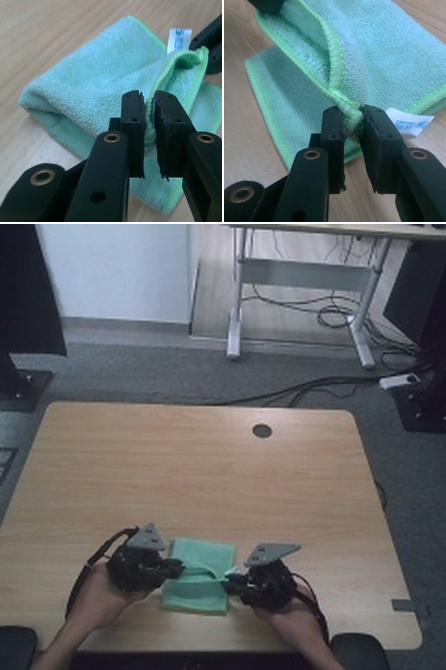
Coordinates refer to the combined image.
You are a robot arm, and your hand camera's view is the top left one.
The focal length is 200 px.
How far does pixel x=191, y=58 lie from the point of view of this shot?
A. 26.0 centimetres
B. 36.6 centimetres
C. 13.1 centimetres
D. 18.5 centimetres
C
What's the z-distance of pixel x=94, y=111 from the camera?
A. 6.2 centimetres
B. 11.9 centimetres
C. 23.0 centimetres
B
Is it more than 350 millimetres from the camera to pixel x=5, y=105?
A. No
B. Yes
A
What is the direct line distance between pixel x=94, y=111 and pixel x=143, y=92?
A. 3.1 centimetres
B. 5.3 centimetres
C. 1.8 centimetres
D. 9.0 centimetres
A
